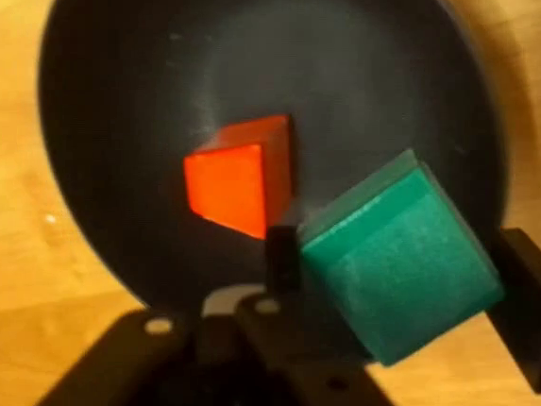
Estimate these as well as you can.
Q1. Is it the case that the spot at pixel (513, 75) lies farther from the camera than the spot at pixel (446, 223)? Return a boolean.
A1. true

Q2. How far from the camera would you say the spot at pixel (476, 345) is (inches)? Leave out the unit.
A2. 11.9

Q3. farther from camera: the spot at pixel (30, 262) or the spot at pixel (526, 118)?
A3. spot at pixel (30, 262)

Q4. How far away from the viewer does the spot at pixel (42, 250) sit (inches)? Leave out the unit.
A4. 15.6

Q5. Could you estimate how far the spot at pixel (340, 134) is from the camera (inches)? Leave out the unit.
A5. 11.2

